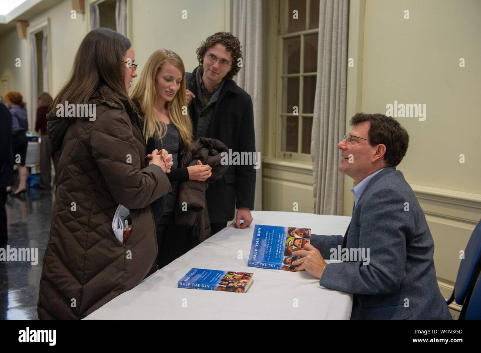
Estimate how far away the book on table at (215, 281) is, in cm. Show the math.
Opposite edges: (181, 278), (251, 283)
True span ≈ 26.5 cm
Span in the image = sqrt((251 - 181)^2 + (283 - 278)^2) = 70 px
Focal length ≈ 420 px
Depth = focal length * true span / span in the image = 420 * 26.5 / 70 = 159.0 cm
